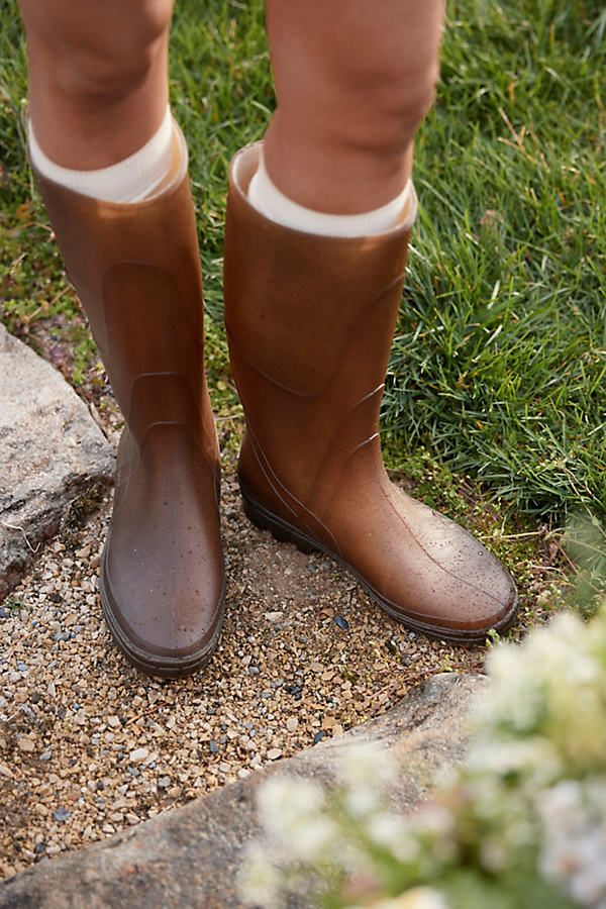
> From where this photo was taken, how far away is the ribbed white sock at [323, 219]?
3.7 ft
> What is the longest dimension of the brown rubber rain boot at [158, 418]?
1.3 ft
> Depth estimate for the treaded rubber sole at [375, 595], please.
4.4 ft
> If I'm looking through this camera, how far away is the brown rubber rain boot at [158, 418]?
4.2 ft
